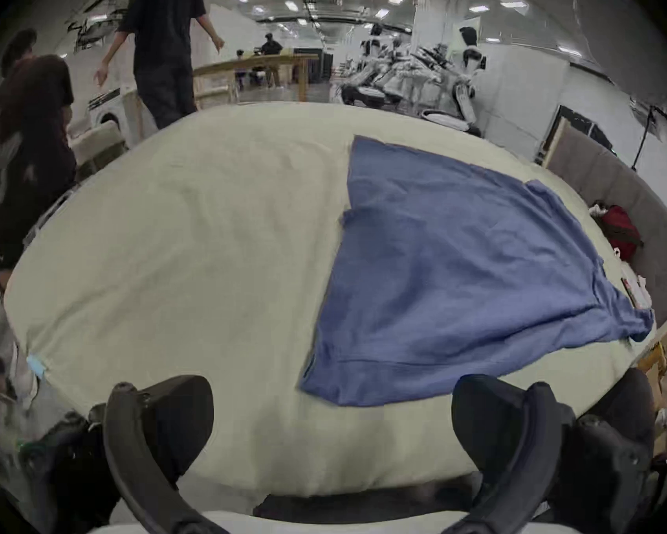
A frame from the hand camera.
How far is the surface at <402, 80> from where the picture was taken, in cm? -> 328.8
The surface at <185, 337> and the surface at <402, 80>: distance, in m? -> 5.111
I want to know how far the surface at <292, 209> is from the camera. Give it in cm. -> 24.7
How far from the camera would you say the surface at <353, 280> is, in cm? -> 19.3
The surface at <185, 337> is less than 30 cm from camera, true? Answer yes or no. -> yes
